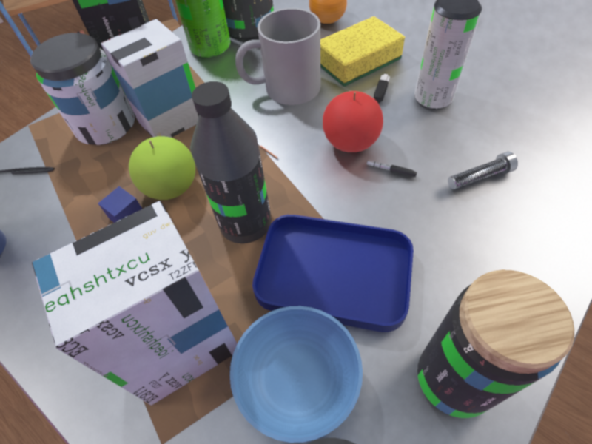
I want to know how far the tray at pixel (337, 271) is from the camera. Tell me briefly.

Somewhere near 43.8 centimetres.

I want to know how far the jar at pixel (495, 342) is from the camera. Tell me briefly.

Somewhere near 24.3 centimetres.

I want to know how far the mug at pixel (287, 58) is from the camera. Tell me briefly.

Somewhere near 53.3 centimetres.

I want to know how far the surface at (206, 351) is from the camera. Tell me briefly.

Somewhere near 35.6 centimetres.

